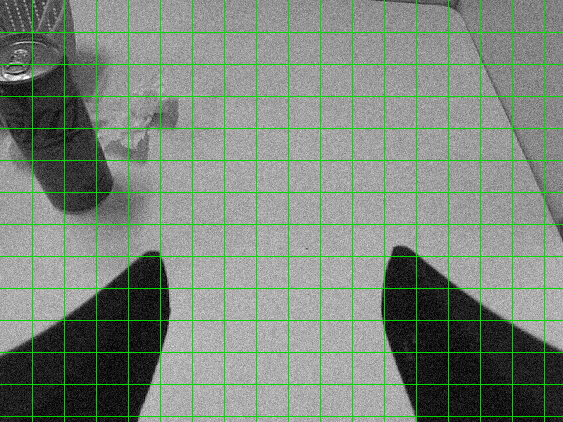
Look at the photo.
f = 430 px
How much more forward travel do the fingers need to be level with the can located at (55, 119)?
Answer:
20.0cm
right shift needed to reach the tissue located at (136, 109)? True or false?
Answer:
false
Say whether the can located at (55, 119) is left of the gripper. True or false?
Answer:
true
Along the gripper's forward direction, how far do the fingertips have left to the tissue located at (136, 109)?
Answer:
33.3cm
